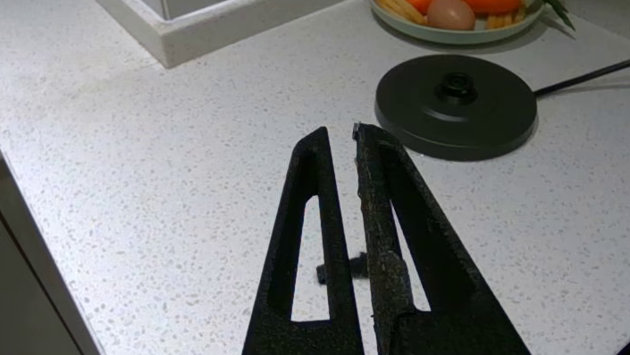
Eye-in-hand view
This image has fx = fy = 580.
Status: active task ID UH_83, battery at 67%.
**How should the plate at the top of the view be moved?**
Keep it level so nothing rolls off

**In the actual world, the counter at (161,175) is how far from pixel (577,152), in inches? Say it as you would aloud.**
thirteen inches

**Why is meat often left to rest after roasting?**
To help it keep its juices

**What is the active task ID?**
UH_83

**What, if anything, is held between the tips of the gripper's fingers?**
Nothing is held between the fingertips.

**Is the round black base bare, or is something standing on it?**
Bare, nothing on it

